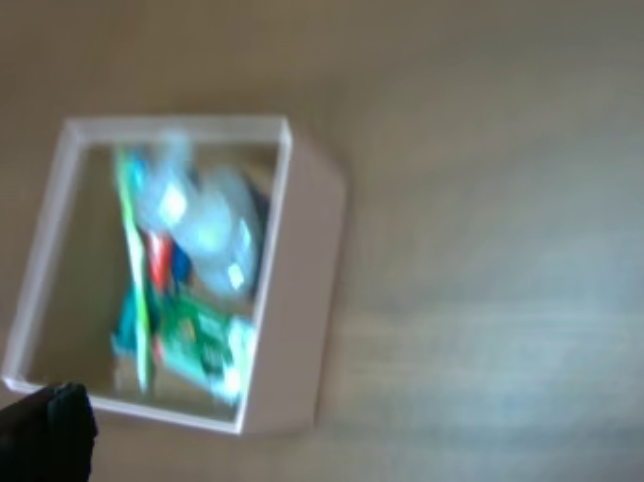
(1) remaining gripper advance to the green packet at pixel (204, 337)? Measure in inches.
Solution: 11.8 in
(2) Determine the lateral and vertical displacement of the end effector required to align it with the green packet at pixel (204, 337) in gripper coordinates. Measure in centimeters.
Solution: left: 12.9 cm / down: 21.6 cm
